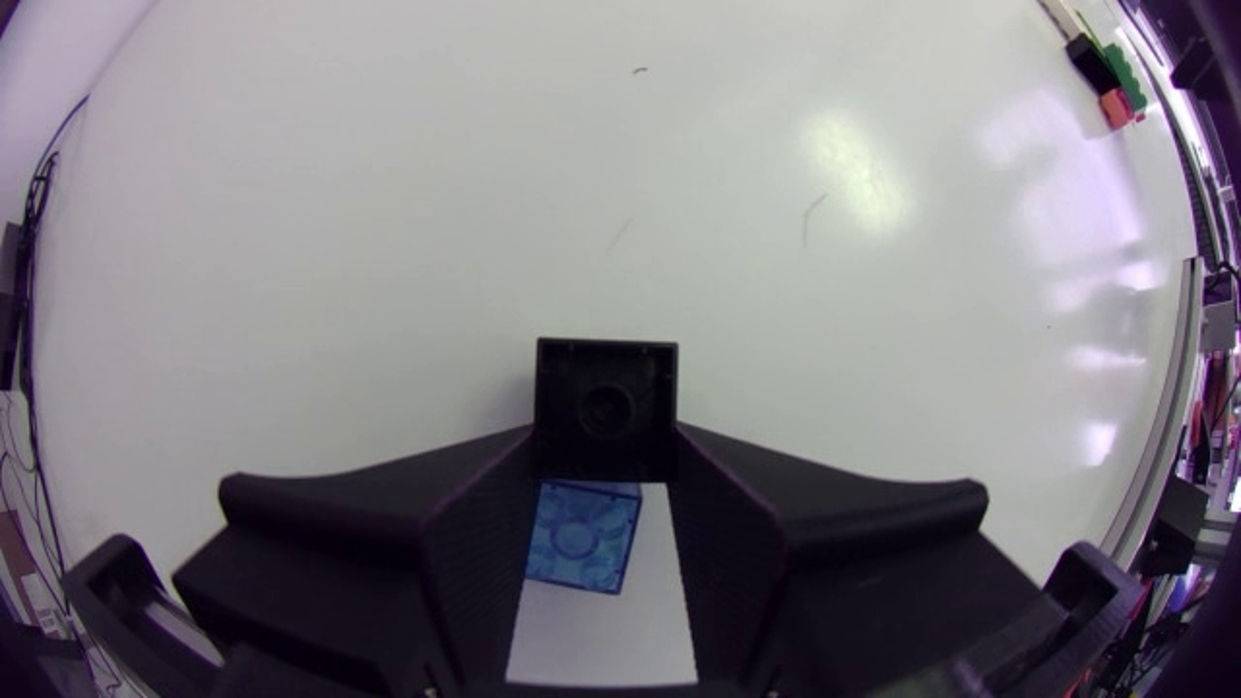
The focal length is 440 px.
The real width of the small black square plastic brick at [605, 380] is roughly 0.033 meters.
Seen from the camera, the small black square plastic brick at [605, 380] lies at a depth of 0.101 meters.
